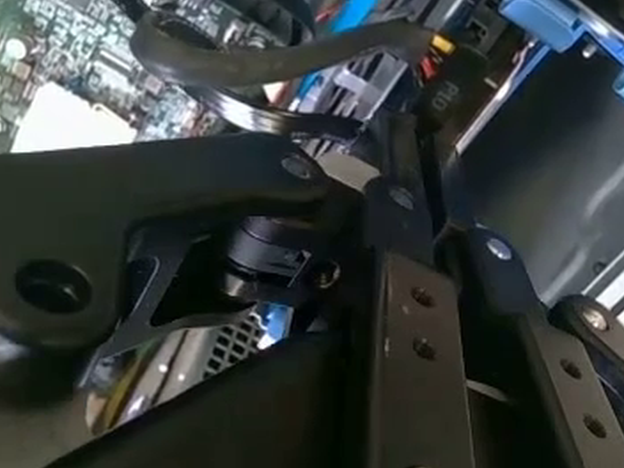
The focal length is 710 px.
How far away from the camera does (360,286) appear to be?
100mm

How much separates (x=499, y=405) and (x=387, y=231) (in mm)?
32

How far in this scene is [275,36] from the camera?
0.957ft

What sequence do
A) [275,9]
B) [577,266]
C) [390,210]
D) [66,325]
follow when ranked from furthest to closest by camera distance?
[275,9] → [577,266] → [390,210] → [66,325]

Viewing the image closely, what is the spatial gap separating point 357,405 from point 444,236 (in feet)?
0.18

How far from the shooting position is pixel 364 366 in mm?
83

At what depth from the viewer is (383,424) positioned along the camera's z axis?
0.07 m

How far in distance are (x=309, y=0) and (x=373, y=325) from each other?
0.744ft

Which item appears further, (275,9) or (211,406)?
(275,9)

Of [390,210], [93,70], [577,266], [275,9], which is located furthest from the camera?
[93,70]

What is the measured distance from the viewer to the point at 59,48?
30.5cm

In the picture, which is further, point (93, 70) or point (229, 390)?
point (93, 70)

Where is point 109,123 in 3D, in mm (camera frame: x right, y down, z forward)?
(-89, -49, 317)

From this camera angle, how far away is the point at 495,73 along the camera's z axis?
155 millimetres

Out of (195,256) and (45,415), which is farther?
(195,256)

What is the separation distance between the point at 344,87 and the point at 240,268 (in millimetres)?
112

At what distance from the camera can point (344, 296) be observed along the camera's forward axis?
0.344 feet

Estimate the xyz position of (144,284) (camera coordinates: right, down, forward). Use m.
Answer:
(-0.023, 0.007, 0.100)

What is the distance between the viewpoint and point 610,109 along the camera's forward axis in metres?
0.20

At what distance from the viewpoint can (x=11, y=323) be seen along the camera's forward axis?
6.9cm

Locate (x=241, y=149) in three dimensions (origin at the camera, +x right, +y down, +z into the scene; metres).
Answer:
(-0.011, -0.013, 0.109)
